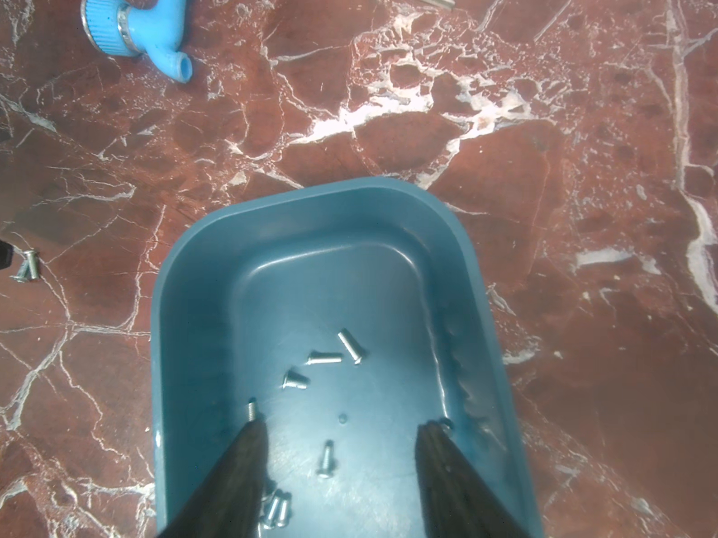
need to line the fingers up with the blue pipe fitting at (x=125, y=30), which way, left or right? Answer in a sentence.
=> In the photo, the blue pipe fitting at (x=125, y=30) is found to the left of the gripper.
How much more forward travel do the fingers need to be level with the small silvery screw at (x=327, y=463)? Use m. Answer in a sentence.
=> Looking down the gripper's axis, the fingertips are behind the small silvery screw at (x=327, y=463) by 0.058 m.
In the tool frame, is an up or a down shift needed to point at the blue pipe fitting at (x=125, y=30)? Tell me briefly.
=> The gripper should go up.
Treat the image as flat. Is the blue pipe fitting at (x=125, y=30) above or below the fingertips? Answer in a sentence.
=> In the image, the blue pipe fitting at (x=125, y=30) is above the fingertips.
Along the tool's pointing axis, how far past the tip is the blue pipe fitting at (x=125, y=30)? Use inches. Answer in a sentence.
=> The forward offset of the blue pipe fitting at (x=125, y=30) from the gripper's fingertips along the approach axis is 9.0 in.
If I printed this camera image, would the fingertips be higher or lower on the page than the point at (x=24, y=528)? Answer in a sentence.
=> The fingertips are higher in the camera image.
